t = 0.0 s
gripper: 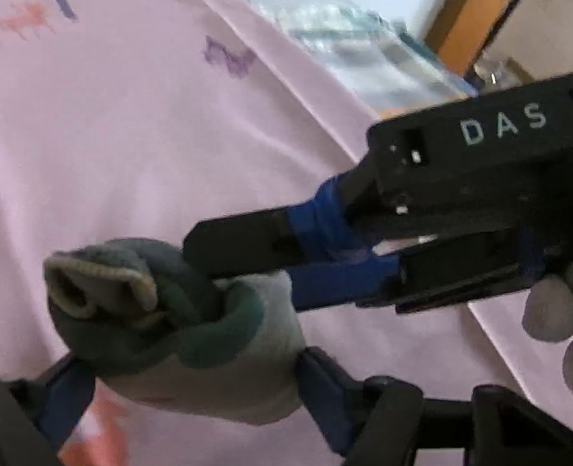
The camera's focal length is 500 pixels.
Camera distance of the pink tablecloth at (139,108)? 33.6 cm
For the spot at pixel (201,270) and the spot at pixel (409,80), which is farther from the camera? the spot at pixel (409,80)
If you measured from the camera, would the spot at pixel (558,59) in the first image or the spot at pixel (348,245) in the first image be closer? the spot at pixel (348,245) in the first image
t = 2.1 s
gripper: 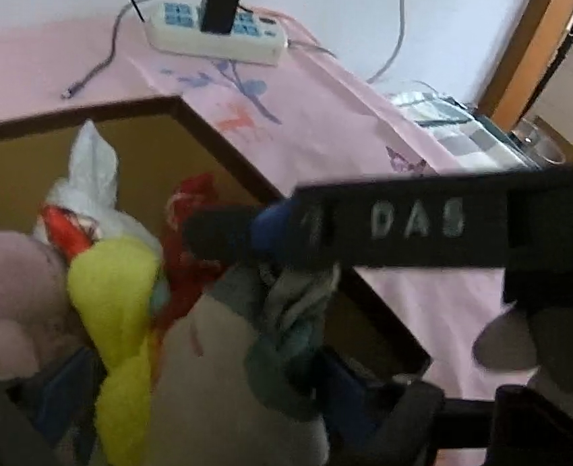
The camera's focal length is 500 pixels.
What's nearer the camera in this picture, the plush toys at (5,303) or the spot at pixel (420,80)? the plush toys at (5,303)
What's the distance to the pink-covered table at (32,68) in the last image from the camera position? 43.9 cm
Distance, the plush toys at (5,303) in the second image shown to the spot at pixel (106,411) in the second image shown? 6.3 cm
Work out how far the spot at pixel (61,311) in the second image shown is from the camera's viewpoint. 19.7 cm
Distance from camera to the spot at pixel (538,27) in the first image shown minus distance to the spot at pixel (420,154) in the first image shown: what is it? 199.1 cm
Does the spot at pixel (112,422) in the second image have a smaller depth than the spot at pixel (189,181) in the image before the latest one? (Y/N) Y
